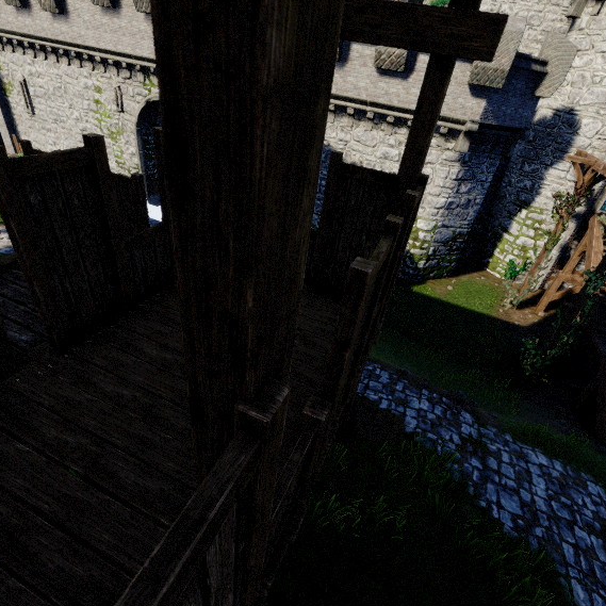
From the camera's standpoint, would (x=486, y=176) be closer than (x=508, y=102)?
No

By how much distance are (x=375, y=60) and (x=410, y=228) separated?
13949mm

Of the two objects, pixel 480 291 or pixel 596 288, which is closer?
pixel 596 288

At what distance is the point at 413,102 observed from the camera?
593 inches

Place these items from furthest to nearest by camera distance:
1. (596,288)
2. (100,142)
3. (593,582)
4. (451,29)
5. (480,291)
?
1. (480,291)
2. (596,288)
3. (593,582)
4. (100,142)
5. (451,29)

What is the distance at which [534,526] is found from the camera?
235 inches

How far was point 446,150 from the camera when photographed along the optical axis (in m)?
15.8

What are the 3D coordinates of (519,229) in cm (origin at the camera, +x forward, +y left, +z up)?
(1984, -1294, 438)

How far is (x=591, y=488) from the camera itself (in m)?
7.14

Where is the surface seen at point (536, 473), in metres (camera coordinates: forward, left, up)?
(7.11, -5.01, -3.65)

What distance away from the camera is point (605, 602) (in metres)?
5.30

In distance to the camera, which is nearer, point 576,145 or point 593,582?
point 593,582

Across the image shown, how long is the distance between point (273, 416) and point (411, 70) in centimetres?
1766

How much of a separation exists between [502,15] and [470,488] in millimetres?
7073

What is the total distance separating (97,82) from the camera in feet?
72.3

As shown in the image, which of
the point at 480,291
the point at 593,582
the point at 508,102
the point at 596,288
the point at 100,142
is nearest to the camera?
the point at 100,142

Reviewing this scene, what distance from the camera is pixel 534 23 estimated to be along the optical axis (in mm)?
17722

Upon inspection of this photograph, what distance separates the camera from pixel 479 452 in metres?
7.22

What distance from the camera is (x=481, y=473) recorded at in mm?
6703

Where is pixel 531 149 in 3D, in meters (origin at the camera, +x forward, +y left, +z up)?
(18.68, -12.92, 8.62)

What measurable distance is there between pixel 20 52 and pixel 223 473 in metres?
33.4

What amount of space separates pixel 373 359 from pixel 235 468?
9.06 m

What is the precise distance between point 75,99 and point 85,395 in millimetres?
27786
